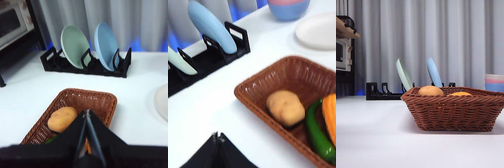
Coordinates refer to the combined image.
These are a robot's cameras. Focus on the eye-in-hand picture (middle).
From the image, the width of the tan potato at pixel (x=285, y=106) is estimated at 6 centimeters.
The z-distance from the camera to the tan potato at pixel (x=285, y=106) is 44 centimeters.
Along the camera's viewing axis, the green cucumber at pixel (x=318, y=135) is 41 centimeters out.
